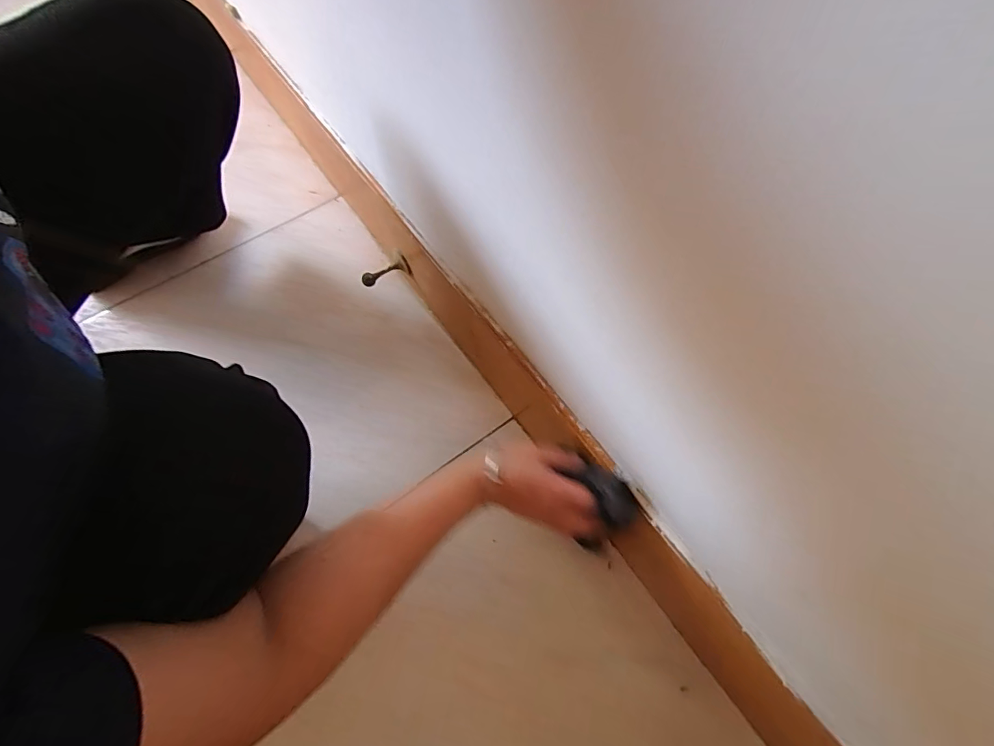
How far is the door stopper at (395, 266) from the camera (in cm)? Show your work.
Opposite edges: (360, 279), (409, 264)
Real size ≈ 7.2 cm
Size in the image = √((409 − 360)² + (279 − 264)²) = 51 px
Focal length ≈ 450 px
Depth = focal length × real size ÷ size in the image = 450 × 7.2 ÷ 51 = 63.5 cm
